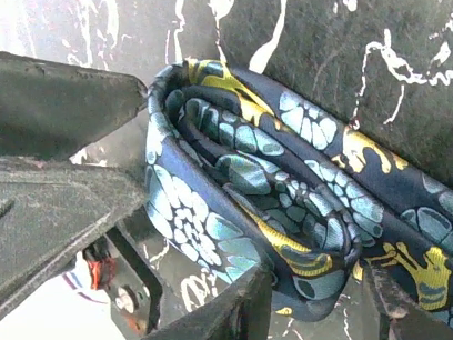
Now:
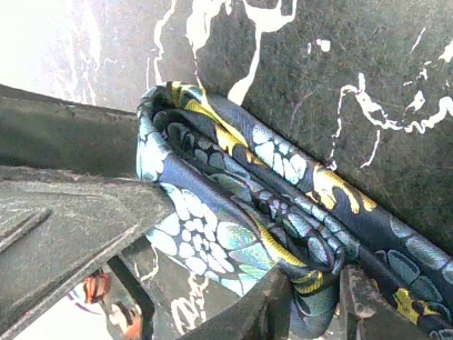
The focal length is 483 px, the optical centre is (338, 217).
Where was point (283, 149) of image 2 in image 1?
[313, 113]
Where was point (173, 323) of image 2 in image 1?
[182, 304]
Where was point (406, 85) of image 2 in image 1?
[432, 37]
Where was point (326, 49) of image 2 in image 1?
[353, 8]
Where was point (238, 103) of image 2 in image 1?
[259, 71]
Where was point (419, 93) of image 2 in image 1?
[444, 45]
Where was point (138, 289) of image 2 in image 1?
[146, 271]
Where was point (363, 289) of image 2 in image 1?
moved
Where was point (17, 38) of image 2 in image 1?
[30, 21]
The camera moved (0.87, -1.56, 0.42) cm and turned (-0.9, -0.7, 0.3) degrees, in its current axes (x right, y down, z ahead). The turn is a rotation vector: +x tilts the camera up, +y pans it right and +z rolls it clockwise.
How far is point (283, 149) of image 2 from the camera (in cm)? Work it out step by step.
In image 1: (313, 113)
Lens distortion: small
With the camera's turn undone = (313, 113) rotated by (0.9, 0.7, -0.3) degrees = (318, 105)
Parallax in y = 105 − 149 = -44 px
Pixels from centre = 105 − 217 = -112 px
Depth = (focal length × move down − pixels from centre × move ahead) / parallax = (483 × (-1.56) − (-112) × 0.42) / (-44) = (-753.48 − (-47.04)) / (-44) = -706.44 / (-44) = 16.1 cm
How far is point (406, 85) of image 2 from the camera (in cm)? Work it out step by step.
In image 1: (432, 37)
Lens distortion: small
With the camera's turn undone = (432, 37) rotated by (0.9, 0.7, -0.3) degrees = (438, 27)
Parallax in y = 27 − 85 = -58 px
Pixels from centre = 27 − 217 = -190 px
Depth = (focal length × move down − pixels from centre × move ahead) / parallax = (483 × (-1.56) − (-190) × 0.42) / (-58) = (-753.48 − (-79.8)) / (-58) = -673.68 / (-58) = 11.6 cm
